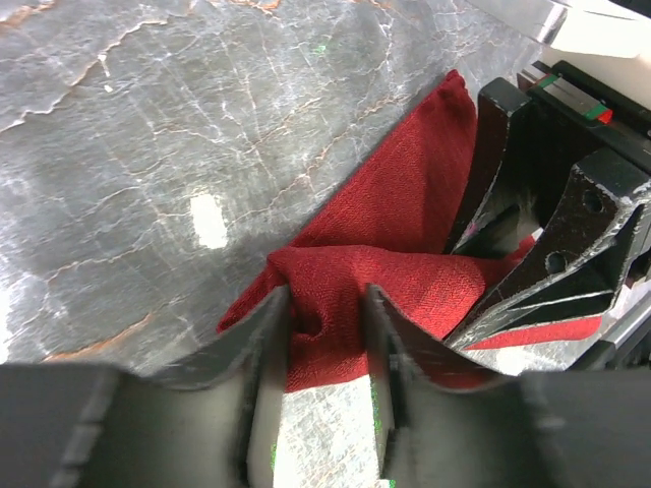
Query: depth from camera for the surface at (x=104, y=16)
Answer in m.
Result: 0.127
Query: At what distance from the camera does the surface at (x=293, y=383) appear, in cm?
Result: 14.4
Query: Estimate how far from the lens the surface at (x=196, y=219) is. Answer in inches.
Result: 6.0
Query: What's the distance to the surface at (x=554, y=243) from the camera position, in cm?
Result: 15.0
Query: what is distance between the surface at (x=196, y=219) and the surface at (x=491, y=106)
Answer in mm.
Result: 123
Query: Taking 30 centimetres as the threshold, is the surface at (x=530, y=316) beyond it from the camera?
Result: no
